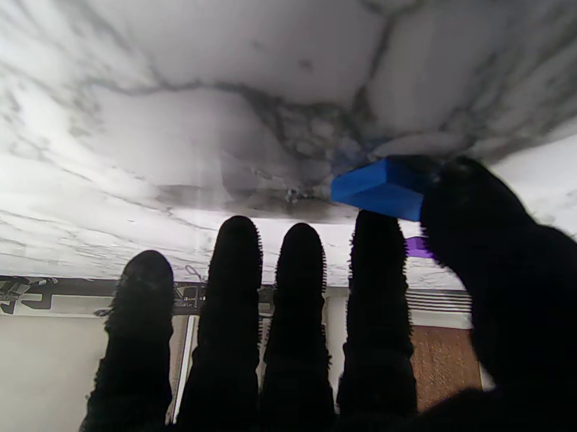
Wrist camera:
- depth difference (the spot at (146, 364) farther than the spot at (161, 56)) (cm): 5.5
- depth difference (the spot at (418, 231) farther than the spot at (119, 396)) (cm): 6.4
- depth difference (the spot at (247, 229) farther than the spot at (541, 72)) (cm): 6.5
